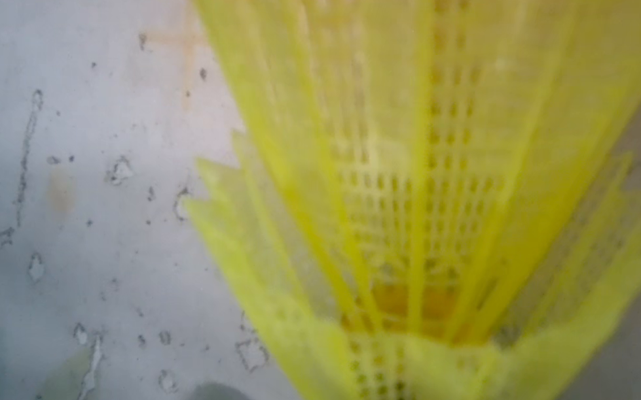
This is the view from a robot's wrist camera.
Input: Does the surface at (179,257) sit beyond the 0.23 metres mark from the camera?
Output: nope
